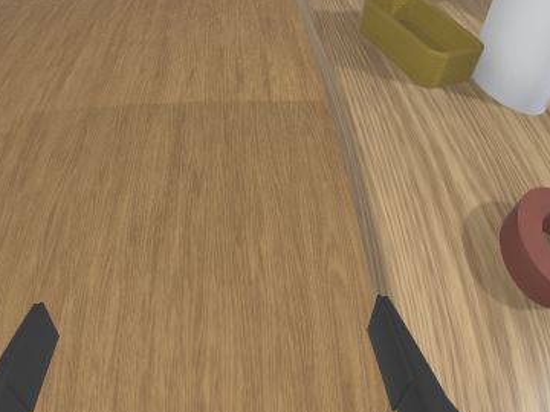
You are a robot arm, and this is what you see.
Query: How far into the scene is the tray at [428, 29], counting from the camera in cm? Number only.
Result: 29.3
Query: what is distance of the mug at [543, 29] to the camera
I need it in cm. Number only.
Result: 19.9
Query: Does the point at [71, 51] or the point at [546, 128] sit farther from the camera?
Result: point at [71, 51]
Query: Find the distance between the point at [266, 95] and the camera. I need it in cm. Number only.
Result: 116.3
Query: Which one is closer to the lens, the point at [211, 202] or the point at [196, 318], in this image?
Result: point at [196, 318]
Query: What distance separates the mug at [543, 29] from the point at [71, 51] in cm? Number only.
Result: 151.2
Query: how far is it the point at [292, 234] to the tray at [428, 29]
I need it in cm. Number only.
Result: 64.2
